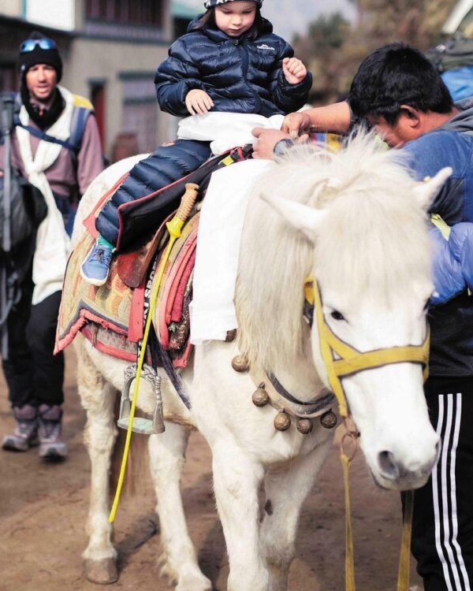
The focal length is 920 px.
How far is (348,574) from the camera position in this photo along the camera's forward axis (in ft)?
8.11

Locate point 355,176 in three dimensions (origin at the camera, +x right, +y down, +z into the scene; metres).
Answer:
(0.30, -0.30, 2.35)

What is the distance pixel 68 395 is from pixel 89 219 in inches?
127

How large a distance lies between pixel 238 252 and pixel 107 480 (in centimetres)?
180

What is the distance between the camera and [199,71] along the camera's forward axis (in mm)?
3308

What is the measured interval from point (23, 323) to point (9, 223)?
0.75 meters

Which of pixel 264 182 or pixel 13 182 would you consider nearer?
pixel 264 182

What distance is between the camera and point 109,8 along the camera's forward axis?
821 inches

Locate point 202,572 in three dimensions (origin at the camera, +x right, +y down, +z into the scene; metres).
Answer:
(-0.14, 1.17, 3.88)

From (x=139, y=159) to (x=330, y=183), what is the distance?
1.62m

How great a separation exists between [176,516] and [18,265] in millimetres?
1887

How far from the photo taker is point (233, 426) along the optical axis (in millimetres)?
2771

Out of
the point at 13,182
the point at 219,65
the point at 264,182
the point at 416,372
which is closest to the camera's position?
the point at 416,372

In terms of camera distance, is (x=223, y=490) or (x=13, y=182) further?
(x=13, y=182)

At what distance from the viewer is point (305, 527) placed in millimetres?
4376

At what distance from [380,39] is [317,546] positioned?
22.7 meters

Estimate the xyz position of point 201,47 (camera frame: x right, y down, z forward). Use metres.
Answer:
(-0.13, -0.89, 3.30)

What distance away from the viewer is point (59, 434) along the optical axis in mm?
5290

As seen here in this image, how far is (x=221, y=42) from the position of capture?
10.9 feet

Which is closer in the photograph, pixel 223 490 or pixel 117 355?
pixel 223 490

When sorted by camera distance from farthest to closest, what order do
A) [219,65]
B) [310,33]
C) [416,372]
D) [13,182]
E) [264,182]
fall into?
[310,33], [13,182], [219,65], [264,182], [416,372]

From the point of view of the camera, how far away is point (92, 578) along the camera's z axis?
12.8 ft

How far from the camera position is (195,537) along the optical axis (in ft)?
14.1
